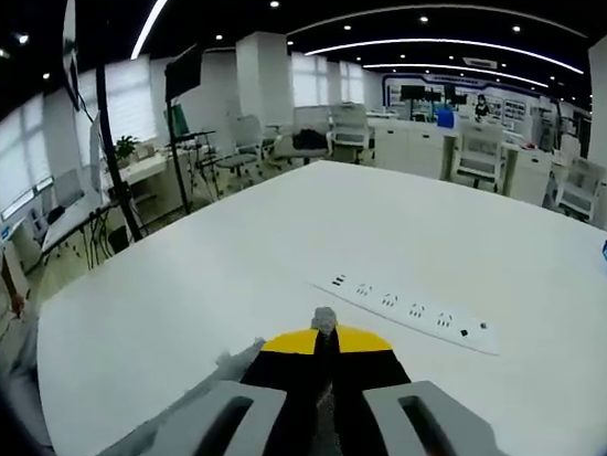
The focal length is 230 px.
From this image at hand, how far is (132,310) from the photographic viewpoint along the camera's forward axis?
1.018 ft

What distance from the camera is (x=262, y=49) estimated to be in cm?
328.5

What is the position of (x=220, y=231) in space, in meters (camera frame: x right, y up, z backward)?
(-0.196, -0.008, -0.525)

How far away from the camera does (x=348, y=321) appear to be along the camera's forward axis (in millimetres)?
283

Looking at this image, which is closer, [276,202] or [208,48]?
[276,202]

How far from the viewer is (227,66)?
3.842 metres

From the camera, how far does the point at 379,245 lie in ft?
1.382

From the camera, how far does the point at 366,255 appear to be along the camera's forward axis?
40.0cm

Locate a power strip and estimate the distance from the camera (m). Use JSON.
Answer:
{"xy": [413, 313], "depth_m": 0.277}

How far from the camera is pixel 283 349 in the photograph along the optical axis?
0.307ft

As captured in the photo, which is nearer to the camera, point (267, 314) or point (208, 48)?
point (267, 314)

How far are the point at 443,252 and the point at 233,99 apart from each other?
499.1 centimetres

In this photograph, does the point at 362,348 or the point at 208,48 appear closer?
the point at 362,348

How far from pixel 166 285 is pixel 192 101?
4.581 m

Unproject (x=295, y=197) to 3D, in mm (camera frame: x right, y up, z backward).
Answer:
(-24, 88, -663)

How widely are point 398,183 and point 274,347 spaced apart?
705mm

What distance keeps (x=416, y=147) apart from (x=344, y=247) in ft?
7.514

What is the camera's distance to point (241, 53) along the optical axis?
134.22 inches
